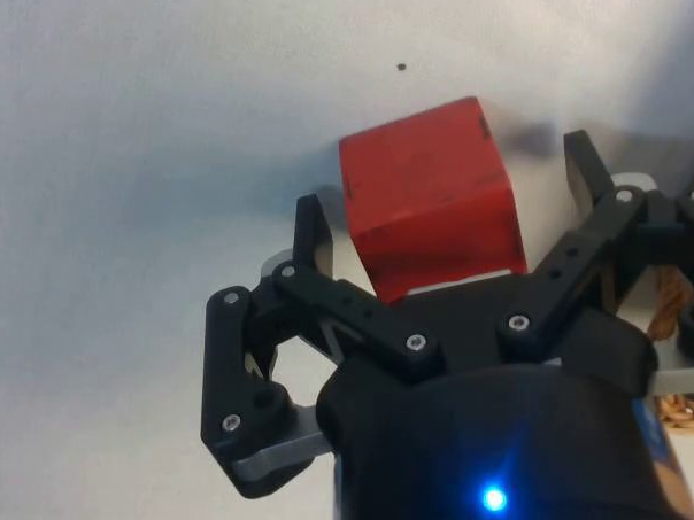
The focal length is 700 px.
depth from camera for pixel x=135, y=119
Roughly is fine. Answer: 0.24 metres
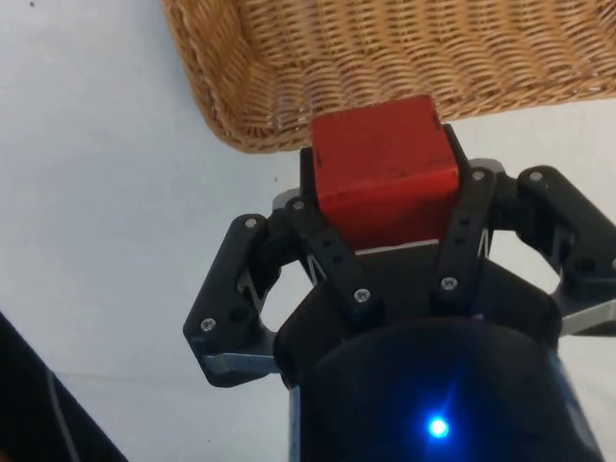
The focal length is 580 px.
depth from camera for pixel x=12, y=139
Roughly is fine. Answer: 0.44 metres
